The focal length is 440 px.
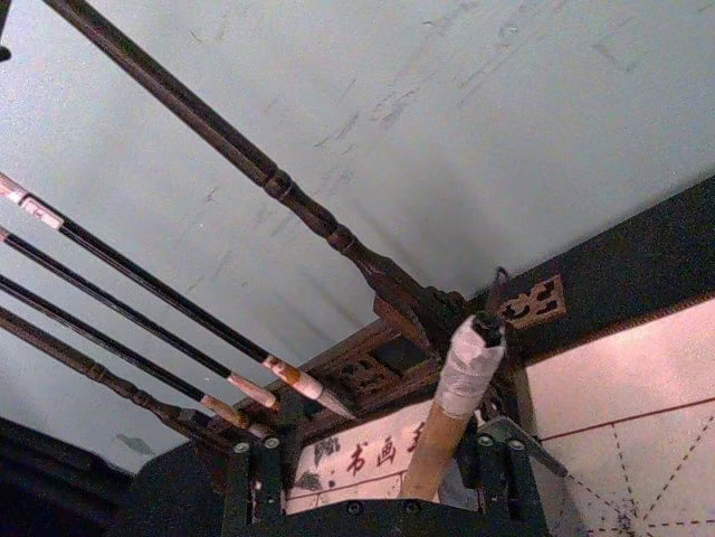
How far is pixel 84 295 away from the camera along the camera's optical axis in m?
0.50

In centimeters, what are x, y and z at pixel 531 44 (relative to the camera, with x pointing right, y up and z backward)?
(10.1, 12.8, -24.9)

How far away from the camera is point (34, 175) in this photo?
0.39 m

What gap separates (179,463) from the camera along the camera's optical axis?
0.69 m

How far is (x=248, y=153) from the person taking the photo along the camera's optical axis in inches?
7.79

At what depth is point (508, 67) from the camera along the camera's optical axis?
10.23 inches

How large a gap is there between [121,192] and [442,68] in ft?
0.94

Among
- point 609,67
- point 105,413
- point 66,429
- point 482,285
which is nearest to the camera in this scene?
point 609,67

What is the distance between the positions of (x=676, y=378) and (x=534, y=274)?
0.449ft

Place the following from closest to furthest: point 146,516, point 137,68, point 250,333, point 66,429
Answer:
point 137,68
point 250,333
point 146,516
point 66,429

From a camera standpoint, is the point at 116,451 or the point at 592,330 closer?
the point at 592,330

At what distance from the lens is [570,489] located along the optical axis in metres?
0.22

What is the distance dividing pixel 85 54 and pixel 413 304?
28.2cm

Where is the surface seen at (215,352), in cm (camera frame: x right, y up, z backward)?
(-16.7, -10.0, -52.3)

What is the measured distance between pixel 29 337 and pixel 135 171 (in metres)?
0.15

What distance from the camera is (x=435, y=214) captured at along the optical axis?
0.34 metres

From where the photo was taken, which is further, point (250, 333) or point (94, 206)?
point (250, 333)

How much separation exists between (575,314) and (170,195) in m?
0.33

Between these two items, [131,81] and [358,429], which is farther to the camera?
[358,429]

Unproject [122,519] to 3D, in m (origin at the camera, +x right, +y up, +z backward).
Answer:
(-0.403, -0.434, -0.754)

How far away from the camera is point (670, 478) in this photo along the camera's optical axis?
0.20 m

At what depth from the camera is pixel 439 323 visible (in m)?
0.24

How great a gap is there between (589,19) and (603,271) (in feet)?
0.51
